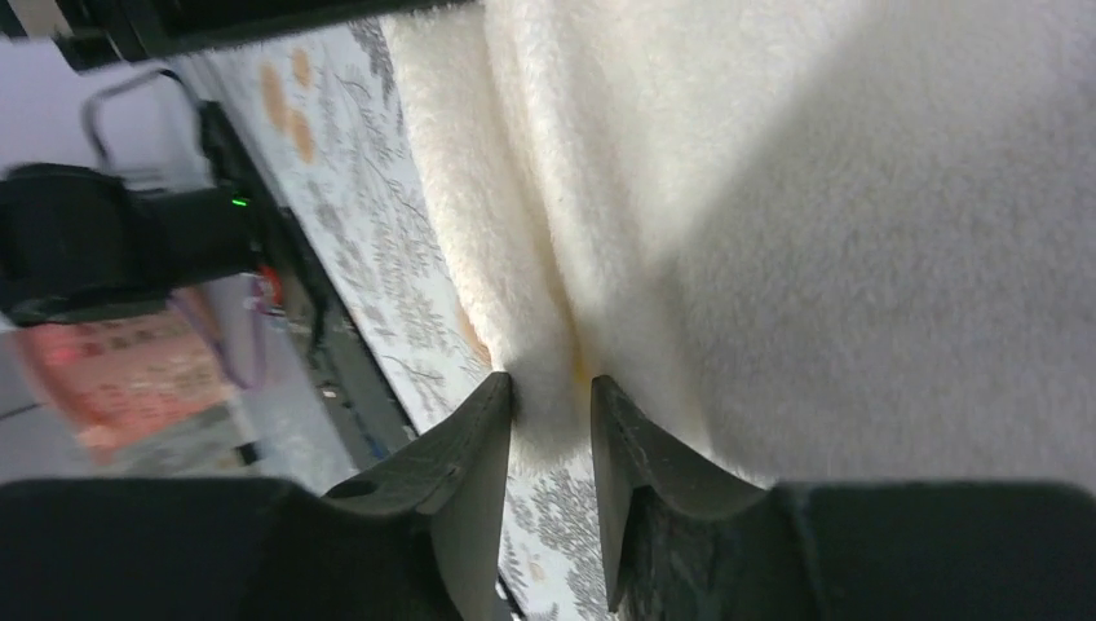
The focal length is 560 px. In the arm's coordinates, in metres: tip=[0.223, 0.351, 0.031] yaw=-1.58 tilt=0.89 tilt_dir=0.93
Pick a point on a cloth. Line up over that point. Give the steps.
Cloth: at (759, 190)
Spot straight below the gripper: (549, 382)
Offset right in the picture: about 0.044 m
Offset up in the picture: about 0.054 m
Picture right, in the arm's axes = (cos(yaw), sin(yaw)) = (cos(-1.58), sin(-1.58)) = (-0.009, -1.000)
Picture up, in the arm's axes = (-sin(yaw), cos(yaw)) = (1.000, -0.009)
Move = offset right * picture right + offset up * picture up = 0.044 * (-0.009, -1.000) + 0.054 * (1.000, -0.009) = (0.054, -0.044) m
New position = tip + move = (0.223, 0.351) + (0.054, -0.044) = (0.277, 0.307) m
Distance to move = sqrt(0.054^2 + (-0.044)^2) = 0.070 m
Already lined up (within 0.02 m)? 0.070 >= 0.02, so no
